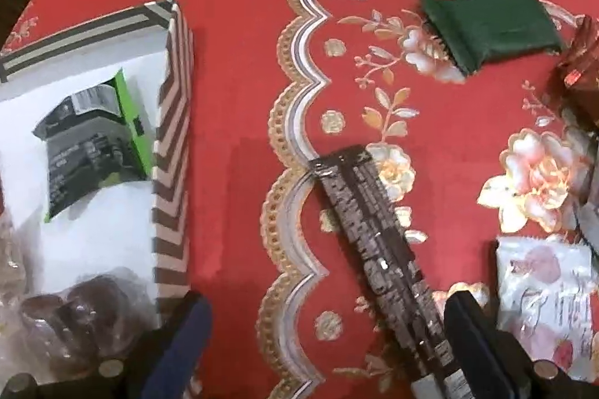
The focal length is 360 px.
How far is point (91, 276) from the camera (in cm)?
13.7
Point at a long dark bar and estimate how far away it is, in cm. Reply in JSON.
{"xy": [391, 282], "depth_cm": 13.5}
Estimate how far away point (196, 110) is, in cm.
16.2
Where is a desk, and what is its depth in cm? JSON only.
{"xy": [238, 103], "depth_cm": 16.3}
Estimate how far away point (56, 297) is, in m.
0.100
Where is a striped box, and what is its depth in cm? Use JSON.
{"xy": [173, 160], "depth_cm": 13.1}
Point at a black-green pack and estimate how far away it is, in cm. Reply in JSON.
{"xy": [97, 143], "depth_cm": 12.4}
